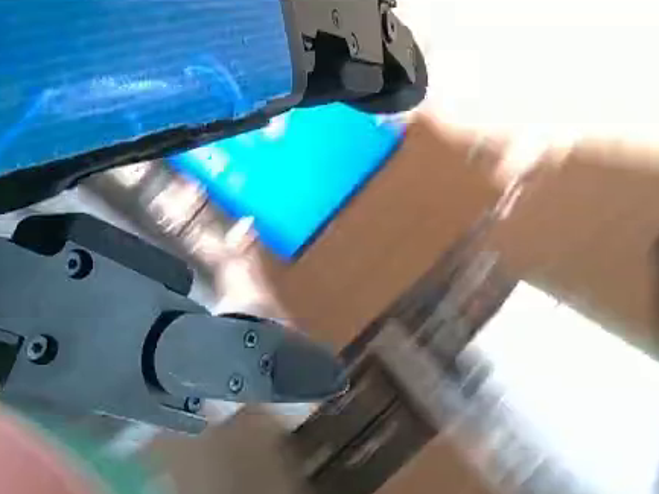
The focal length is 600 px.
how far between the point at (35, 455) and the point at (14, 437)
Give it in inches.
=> Around 0.5 in.
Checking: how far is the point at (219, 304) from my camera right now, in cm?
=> Around 98.2 cm.
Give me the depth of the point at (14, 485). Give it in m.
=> Around 0.257 m.
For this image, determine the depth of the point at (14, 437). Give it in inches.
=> Around 10.2 in.
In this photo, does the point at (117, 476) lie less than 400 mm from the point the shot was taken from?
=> No.
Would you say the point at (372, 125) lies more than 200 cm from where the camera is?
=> No.
